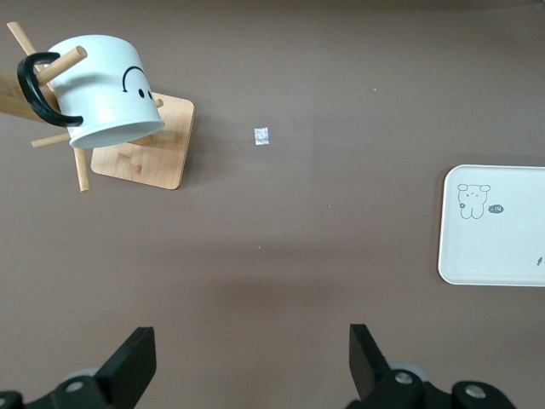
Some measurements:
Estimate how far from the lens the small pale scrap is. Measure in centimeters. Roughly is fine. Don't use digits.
Fifty-nine centimetres.
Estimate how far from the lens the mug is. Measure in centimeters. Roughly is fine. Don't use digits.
Thirty centimetres.
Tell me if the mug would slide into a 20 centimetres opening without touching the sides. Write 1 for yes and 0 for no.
1
